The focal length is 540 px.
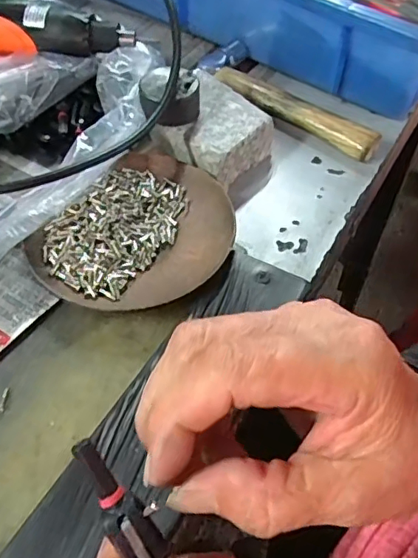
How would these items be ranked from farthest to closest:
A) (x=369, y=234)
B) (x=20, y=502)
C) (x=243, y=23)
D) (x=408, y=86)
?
(x=369, y=234) > (x=243, y=23) > (x=408, y=86) > (x=20, y=502)

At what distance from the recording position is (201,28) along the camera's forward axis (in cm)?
45.0

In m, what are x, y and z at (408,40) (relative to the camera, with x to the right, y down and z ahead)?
(0.126, -0.151, 0.331)

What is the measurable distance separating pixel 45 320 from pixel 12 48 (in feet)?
0.649

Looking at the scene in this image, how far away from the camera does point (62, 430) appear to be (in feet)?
0.824

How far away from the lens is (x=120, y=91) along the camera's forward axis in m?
0.348

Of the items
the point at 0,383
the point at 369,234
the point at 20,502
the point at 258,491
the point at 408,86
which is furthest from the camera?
the point at 369,234

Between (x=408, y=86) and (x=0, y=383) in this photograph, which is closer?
(x=0, y=383)

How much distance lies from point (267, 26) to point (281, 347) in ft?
1.082

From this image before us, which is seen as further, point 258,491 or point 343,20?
point 343,20

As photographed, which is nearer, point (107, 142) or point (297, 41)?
point (107, 142)

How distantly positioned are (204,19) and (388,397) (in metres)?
0.380

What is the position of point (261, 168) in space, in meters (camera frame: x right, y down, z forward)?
(0.036, -0.076, 0.367)

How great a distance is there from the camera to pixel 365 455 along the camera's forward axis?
16.6cm

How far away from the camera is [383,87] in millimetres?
386

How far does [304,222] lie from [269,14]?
0.569 feet

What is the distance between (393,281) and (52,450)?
3.433ft

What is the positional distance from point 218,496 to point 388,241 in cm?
112.1

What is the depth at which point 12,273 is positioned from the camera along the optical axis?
0.981ft

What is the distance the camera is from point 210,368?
15.2cm

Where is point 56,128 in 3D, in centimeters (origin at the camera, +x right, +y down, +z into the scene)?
(-10.2, -10.1, 36.2)

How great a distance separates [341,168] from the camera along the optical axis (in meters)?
0.366

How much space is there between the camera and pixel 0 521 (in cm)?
22.8
